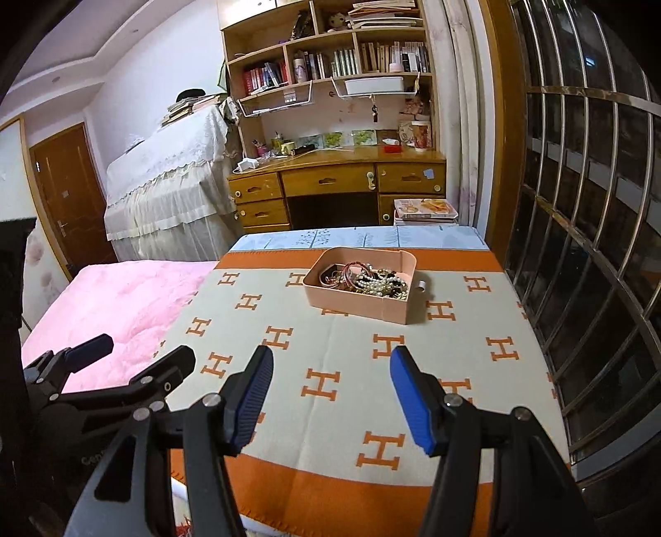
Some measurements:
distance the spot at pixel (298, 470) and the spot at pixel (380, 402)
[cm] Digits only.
12.9
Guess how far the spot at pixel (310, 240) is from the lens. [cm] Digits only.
63.4
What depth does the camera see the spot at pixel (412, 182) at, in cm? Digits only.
110.5
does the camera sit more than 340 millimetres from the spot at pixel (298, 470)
no
